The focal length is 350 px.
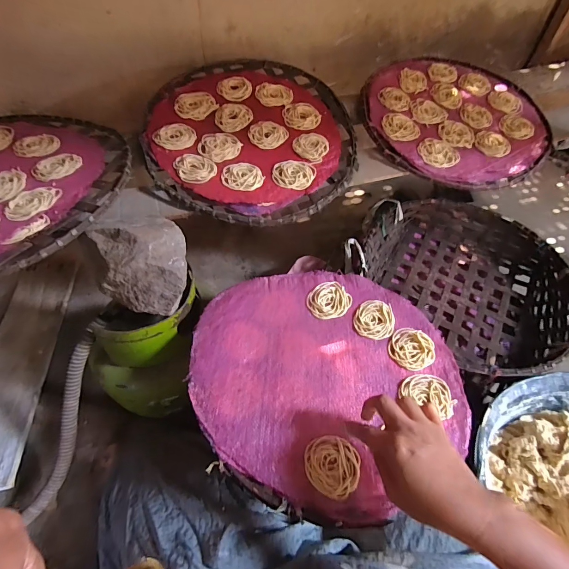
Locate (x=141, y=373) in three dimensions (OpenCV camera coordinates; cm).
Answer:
(-23.5, 14.6, 57.5)

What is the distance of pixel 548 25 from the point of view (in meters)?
0.962

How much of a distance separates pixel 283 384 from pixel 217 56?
2.619ft

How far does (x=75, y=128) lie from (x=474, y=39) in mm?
1039

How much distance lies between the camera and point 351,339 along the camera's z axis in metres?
0.518

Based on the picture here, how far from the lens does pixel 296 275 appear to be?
584 millimetres

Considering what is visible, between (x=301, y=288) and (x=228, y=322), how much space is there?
131mm

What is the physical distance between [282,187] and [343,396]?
0.353m

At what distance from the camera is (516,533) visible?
0.288 meters

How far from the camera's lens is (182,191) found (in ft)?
1.892

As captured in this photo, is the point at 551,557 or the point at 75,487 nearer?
the point at 551,557

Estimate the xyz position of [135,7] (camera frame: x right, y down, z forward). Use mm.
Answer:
(-313, -583, 735)

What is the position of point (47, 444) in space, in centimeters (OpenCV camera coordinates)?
(-46.8, 31.8, 69.1)

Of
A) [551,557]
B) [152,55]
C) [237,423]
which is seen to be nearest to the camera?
[551,557]

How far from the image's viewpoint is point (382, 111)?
709 mm

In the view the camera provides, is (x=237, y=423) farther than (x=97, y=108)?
No

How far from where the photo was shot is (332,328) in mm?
528

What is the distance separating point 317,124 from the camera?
0.677 metres

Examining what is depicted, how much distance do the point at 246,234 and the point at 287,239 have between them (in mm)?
120

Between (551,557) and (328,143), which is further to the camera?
(328,143)

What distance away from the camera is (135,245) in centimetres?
45.1

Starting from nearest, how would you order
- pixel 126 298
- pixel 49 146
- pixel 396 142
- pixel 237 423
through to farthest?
pixel 237 423, pixel 126 298, pixel 49 146, pixel 396 142

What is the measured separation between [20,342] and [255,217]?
2.047 ft
